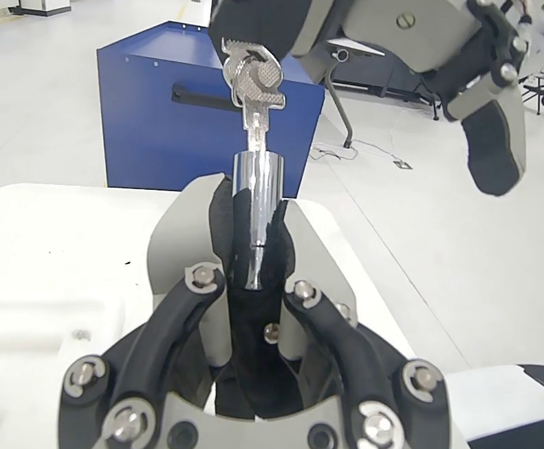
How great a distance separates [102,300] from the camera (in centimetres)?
34.1

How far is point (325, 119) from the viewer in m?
3.183

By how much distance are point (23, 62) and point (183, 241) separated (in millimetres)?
3887

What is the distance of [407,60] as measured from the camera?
166mm

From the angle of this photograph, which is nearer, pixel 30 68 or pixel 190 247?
pixel 190 247

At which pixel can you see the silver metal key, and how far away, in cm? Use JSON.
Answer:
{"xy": [254, 88], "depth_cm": 12.6}

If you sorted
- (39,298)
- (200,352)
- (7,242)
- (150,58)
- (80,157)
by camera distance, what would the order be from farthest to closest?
1. (80,157)
2. (150,58)
3. (7,242)
4. (39,298)
5. (200,352)

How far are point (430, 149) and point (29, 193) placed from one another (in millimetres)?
3202

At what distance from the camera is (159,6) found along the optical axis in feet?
18.447

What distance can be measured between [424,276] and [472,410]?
99.9cm

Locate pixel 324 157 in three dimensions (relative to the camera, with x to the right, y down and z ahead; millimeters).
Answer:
(395, -504, 2466)

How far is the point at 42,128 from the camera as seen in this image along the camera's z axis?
192.6 centimetres

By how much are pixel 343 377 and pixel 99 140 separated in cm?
225.0

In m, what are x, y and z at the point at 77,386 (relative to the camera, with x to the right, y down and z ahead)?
(-0.041, 0.035, 0.068)

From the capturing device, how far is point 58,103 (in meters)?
2.260

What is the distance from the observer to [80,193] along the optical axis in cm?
54.5

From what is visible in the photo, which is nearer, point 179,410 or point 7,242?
point 179,410

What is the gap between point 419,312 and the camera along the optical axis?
1.390 meters
